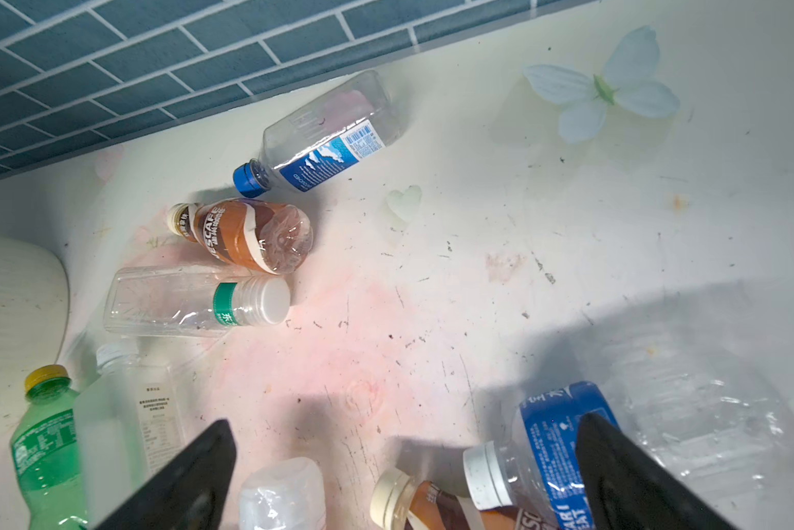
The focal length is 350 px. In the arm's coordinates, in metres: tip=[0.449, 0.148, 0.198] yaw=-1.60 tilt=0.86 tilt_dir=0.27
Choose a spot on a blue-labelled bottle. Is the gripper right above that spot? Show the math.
Blue-labelled bottle: pixel (556, 442)
Where the gripper would land: (478, 392)
Offset right in the picture ≈ 0.047 m
Offset up in the picture ≈ -0.019 m
Picture right, in the arm's axes = (cos(yaw), sin(yaw)) = (cos(-1.60), sin(-1.60)) = (-0.029, -1.000)
Picture up, in the arm's axes = (-sin(yaw), cos(yaw)) = (1.000, -0.029)
Move = offset right * picture right + offset up * picture up = 0.047 * (-0.029, -1.000) + (-0.019) * (1.000, -0.029) = (-0.020, -0.046) m
Goal = tip + move = (0.449, 0.148) + (-0.020, -0.046) = (0.429, 0.102) m
Distance to move = sqrt((-0.020)^2 + (-0.046)^2) = 0.050 m
Lined up (within 0.02 m)? 0.050 >= 0.02, so no
